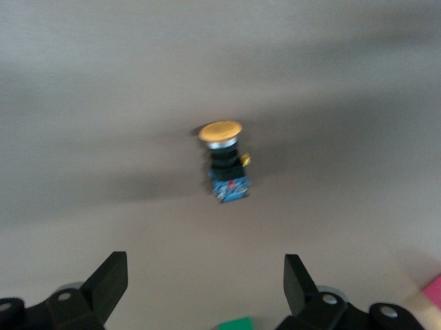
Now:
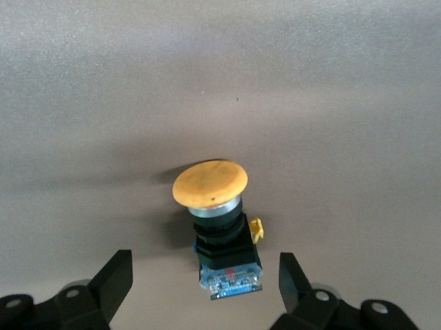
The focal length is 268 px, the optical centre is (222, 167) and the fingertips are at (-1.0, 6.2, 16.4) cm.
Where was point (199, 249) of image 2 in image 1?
[214, 169]
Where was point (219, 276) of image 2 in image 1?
[225, 186]
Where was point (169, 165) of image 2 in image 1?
[194, 125]
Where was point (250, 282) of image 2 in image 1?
[242, 190]
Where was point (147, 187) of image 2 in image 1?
[181, 138]
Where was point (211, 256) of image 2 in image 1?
[221, 172]
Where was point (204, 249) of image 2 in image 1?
[217, 169]
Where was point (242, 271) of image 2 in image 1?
[238, 183]
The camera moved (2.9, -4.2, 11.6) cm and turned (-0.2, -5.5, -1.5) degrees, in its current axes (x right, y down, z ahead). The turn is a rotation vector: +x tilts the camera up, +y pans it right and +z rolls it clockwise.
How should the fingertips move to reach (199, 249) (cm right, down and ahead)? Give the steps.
In image 1: (214, 169)
Lens distortion: small
Corrected for the turn = (214, 169) rotated by (0.2, 5.5, 1.5) degrees = (240, 168)
Parallax in y = 168 − 249 = -81 px
Pixels from centre = 168 − 167 = 1 px
Depth = (focal length × move down − pixels from centre × move ahead) / parallax = (268 × (-4.2) − 1 × 11.6) / (-81) = (-1125.6 − 11.6) / (-81) = -1137.2 / (-81) = 14.0 cm
Right of the camera = (x − centre x) × depth / focal length = (199 − 222) × 14.0 / 268 = -1.2 cm
Down from the camera = (y − centre y) × depth / focal length = (249 − 167) × 14.0 / 268 = 4.3 cm
Offset = (right, down, depth) − fingertips = (-1.2, 4.3, 14.0) − (-1.0, 6.2, 16.4) = (-0.2, -1.9, -2.4) cm
Is that point where the fingertips would close? no
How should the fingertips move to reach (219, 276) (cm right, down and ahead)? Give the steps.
In image 1: (225, 186)
Lens distortion: small
Corrected for the turn = (225, 186) rotated by (0.2, 5.5, 1.5) degrees = (250, 186)
Parallax in y = 186 − 276 = -90 px
Pixels from centre = 186 − 167 = 19 px
Depth = (focal length × move down − pixels from centre × move ahead) / parallax = (268 × (-4.2) − 19 × 11.6) / (-90) = (-1125.6 − 220.4) / (-90) = -1346 / (-90) = 15.0 cm
Right of the camera = (x − centre x) × depth / focal length = (219 − 222) × 15.0 / 268 = -0.2 cm
Down from the camera = (y − centre y) × depth / focal length = (276 − 167) × 15.0 / 268 = 6.1 cm
Offset = (right, down, depth) − fingertips = (-0.2, 6.1, 15.0) − (-1.0, 6.2, 16.4) = (0.8, -0.1, -1.4) cm
Is that point where the fingertips would close? yes
